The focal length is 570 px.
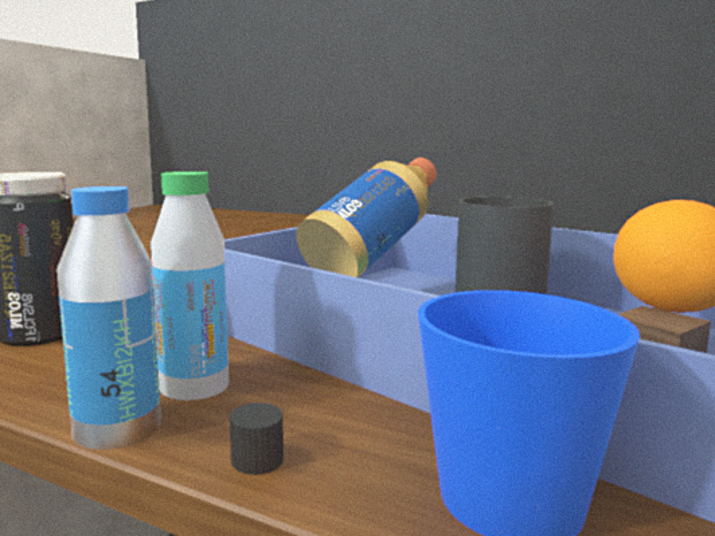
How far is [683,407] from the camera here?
0.910 ft

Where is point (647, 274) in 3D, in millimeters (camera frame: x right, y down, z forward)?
(197, 4, 415)

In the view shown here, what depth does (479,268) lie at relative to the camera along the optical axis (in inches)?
19.87

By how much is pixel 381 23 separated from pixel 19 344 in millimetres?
875

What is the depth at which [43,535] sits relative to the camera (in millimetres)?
1182

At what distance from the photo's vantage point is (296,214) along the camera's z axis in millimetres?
1219

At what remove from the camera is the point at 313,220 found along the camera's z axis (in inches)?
19.01

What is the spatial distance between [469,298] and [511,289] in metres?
0.207

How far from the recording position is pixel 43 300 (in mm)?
444

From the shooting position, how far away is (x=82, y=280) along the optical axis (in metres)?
0.287

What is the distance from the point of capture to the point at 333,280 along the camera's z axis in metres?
0.399

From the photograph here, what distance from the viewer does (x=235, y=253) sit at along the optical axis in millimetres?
465

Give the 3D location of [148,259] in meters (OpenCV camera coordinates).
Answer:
(-0.119, -0.005, 0.314)

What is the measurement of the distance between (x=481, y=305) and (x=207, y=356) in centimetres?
17.9

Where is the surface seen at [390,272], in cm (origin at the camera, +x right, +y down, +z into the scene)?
(3.9, 0.4, 71.1)
